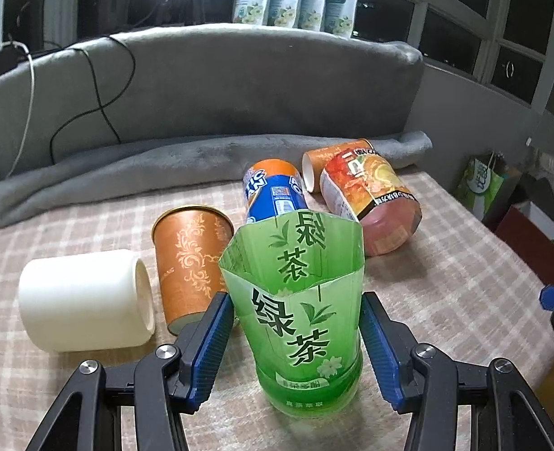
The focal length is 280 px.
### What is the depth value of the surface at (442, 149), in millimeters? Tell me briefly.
The camera is separated from the surface at (442, 149) by 538 mm.

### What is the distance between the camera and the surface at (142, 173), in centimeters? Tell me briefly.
The surface at (142, 173) is at a depth of 31.1 cm.

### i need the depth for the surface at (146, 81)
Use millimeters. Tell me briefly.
The surface at (146, 81) has a depth from the camera of 284 mm.

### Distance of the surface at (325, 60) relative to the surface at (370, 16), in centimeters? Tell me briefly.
The distance separating the surface at (370, 16) and the surface at (325, 60) is roughly 104.8 cm.

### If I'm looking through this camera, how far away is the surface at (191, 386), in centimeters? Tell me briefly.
The surface at (191, 386) appears at a camera distance of 6.8 cm.

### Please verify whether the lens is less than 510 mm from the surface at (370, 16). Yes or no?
no

